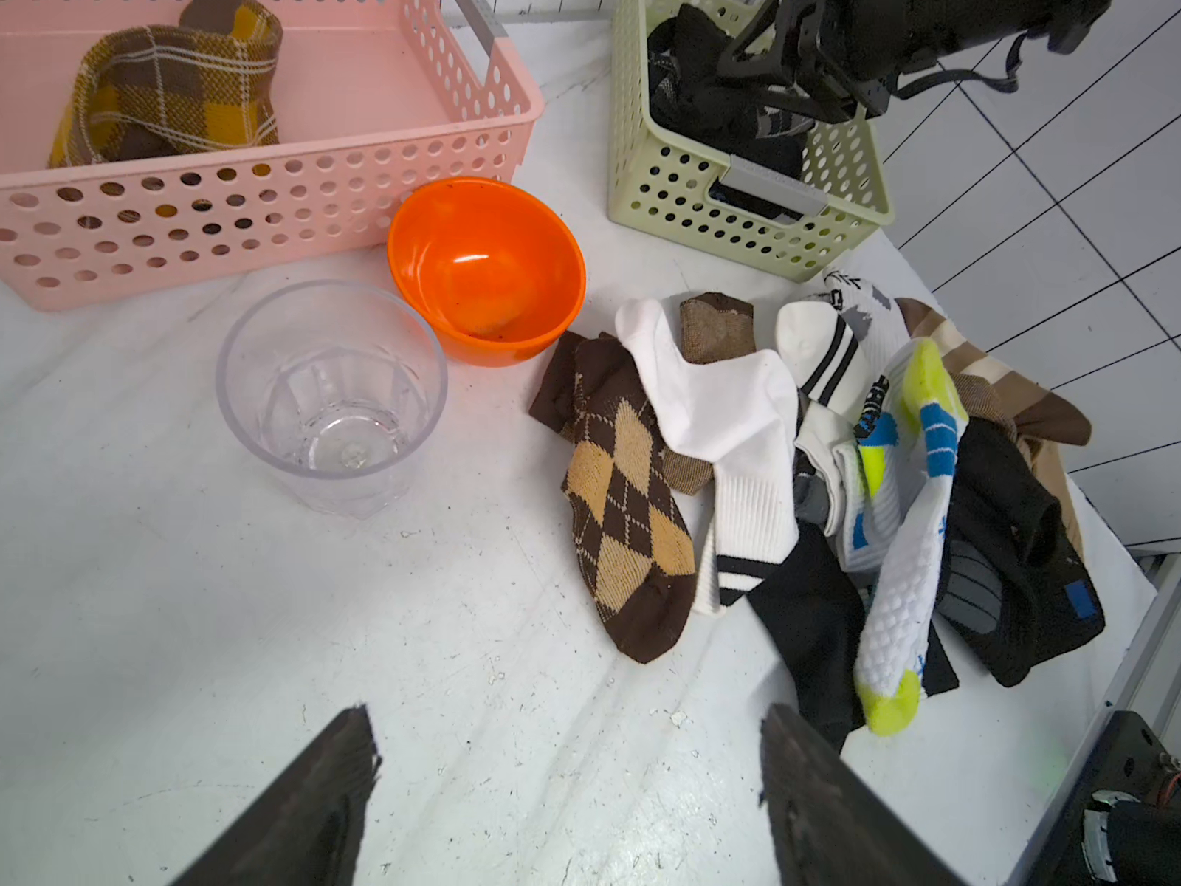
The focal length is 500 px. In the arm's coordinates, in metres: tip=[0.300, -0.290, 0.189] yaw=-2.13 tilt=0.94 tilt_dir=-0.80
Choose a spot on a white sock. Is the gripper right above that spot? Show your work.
White sock: at (728, 431)
Where the gripper would land: (441, 702)
Error right in the image ≈ 0.150 m
Error up in the image ≈ 0.134 m
Image right, in the arm's axes = (cos(yaw), sin(yaw)) = (cos(-2.13), sin(-2.13)) = (-0.531, -0.848)
Image up, in the arm's axes = (-sin(yaw), cos(yaw)) = (0.848, -0.531)
Move = error right × image right + error up × image up = 0.150 × (-0.531, -0.848) + 0.134 × (0.848, -0.531) = (0.034, -0.198) m
New position = tip + move = (0.300, -0.290) + (0.034, -0.198) = (0.334, -0.488) m
Length of the move = √(0.034² + (-0.198)²) = 0.201 m
Lined up (within 0.02 m)? 0.201 ≥ 0.02, so no
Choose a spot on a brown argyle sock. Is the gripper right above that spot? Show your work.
Brown argyle sock: at (628, 491)
Where the gripper would land: (441, 702)
Error right in the image ≈ 0.096 m
Error up in the image ≈ 0.104 m
Image right, in the arm's axes = (cos(yaw), sin(yaw)) = (cos(-2.13), sin(-2.13)) = (-0.531, -0.848)
Image up, in the arm's axes = (-sin(yaw), cos(yaw)) = (0.848, -0.531)
Move = error right × image right + error up × image up = 0.096 × (-0.531, -0.848) + 0.104 × (0.848, -0.531) = (0.037, -0.137) m
New position = tip + move = (0.300, -0.290) + (0.037, -0.137) = (0.337, -0.427) m
Length of the move = √(0.037² + (-0.137)²) = 0.142 m
Lined up (within 0.02 m)? 0.142 ≥ 0.02, so no
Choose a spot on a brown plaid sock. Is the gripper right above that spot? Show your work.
Brown plaid sock: at (170, 91)
Where the gripper would land: (441, 702)
Error right in the image ≈ -0.165 m
Error up in the image ≈ 0.264 m
Image right, in the arm's axes = (cos(yaw), sin(yaw)) = (cos(-2.13), sin(-2.13)) = (-0.531, -0.848)
Image up, in the arm's axes = (-sin(yaw), cos(yaw)) = (0.848, -0.531)
Move = error right × image right + error up × image up = -0.165 × (-0.531, -0.848) + 0.264 × (0.848, -0.531) = (0.311, 0.000) m
New position = tip + move = (0.300, -0.290) + (0.311, 0.000) = (0.611, -0.290) m
Length of the move = √(0.311² + 0.000²) = 0.311 m
Lined up (within 0.02 m)? 0.311 ≥ 0.02, so no
